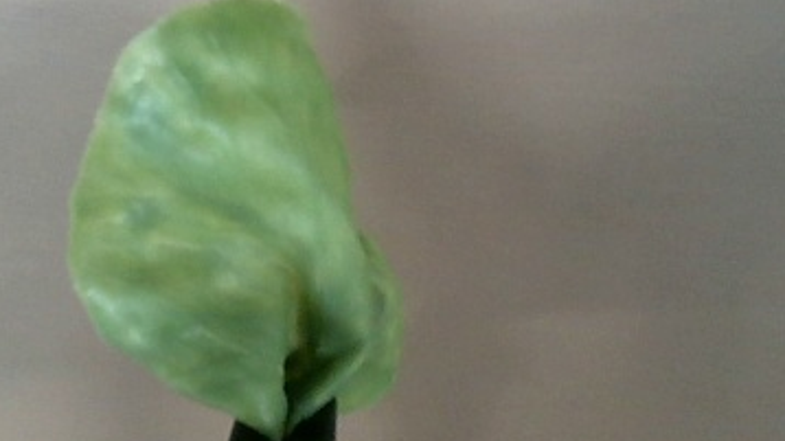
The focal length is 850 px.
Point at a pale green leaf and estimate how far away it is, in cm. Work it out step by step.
Location: (215, 211)
Edges: (151, 25), (282, 437)
Apparent size = sqrt((282 - 151)**2 + (437 - 25)**2) = 432 px
True size ~ 7.3 cm
Depth = focal length * true size / apparent size = 850 * 7.3 / 432 = 14.4 cm
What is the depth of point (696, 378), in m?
0.234
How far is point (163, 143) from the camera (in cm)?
14.4
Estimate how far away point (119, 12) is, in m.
0.201
